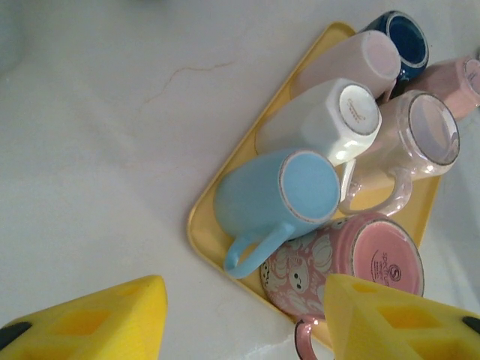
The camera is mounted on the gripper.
Q1. Is the blue mug at 285,198 leftward or rightward of the gripper?
A1. Going by the photo, right.

Q2. Are the gripper and the ghost mug at 337,262 aligned to within 5 centimeters? Yes or no?
A2. no

Q3. How far forward must the end effector still travel before its fingertips come level with the ghost mug at 337,262?
A3. 9.0 centimeters or so.

Q4. How far must the jaws travel forward to reach the level of the blue mug at 285,198?
A4. 11.3 centimeters or so.

